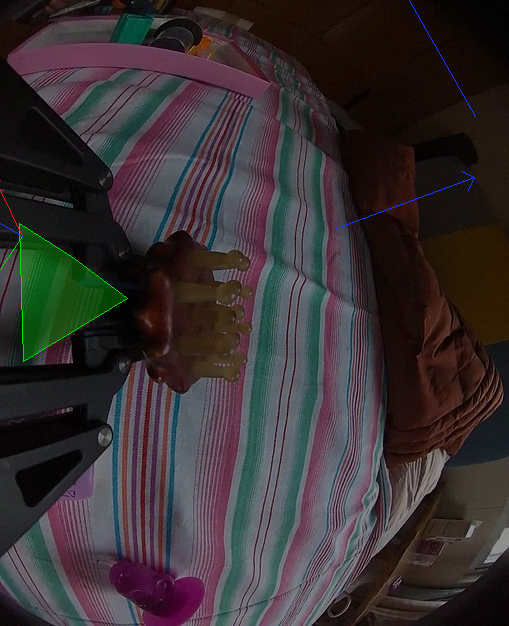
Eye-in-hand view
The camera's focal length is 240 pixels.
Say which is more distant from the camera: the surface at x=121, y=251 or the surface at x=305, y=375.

The surface at x=305, y=375.

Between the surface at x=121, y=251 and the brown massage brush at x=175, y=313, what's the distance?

About 3.1 cm.

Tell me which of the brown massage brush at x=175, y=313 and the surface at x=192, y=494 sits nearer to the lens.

The brown massage brush at x=175, y=313.

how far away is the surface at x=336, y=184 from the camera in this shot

About 25.0 cm.

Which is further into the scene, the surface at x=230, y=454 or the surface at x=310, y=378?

The surface at x=310, y=378.

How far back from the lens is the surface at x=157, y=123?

About 13.5 cm.

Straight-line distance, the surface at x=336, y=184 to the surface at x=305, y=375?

About 23.0 cm.

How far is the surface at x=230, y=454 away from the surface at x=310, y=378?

About 8.0 cm.

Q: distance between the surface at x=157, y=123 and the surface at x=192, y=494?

About 25.1 cm.

